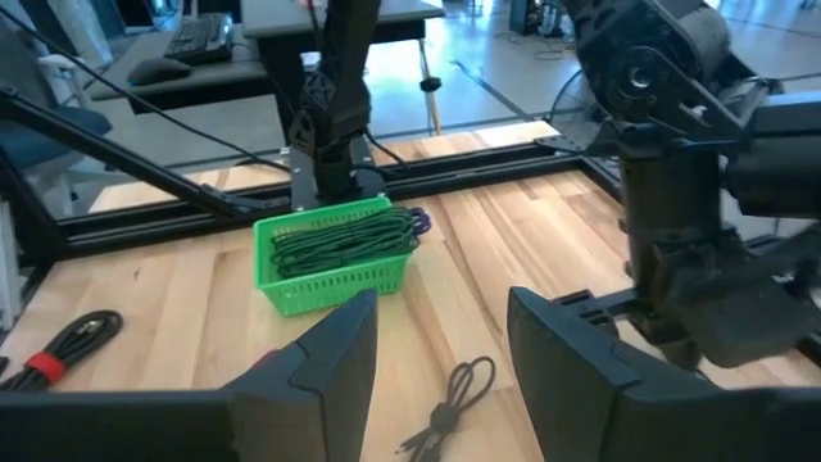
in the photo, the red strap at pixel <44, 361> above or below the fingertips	below
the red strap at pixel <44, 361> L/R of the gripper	left
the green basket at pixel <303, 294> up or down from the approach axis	down
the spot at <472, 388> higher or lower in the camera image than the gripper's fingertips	lower
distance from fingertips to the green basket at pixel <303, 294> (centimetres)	31.2
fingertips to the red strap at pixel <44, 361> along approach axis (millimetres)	203
